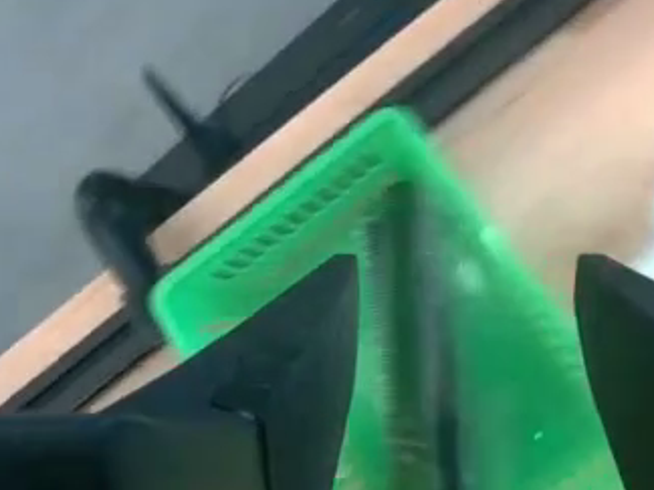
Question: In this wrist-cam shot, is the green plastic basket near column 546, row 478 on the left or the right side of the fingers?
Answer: Right.

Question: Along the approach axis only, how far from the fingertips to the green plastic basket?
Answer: 9.2 centimetres.

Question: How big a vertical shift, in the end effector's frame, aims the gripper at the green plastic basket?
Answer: Down: 13.5 centimetres.

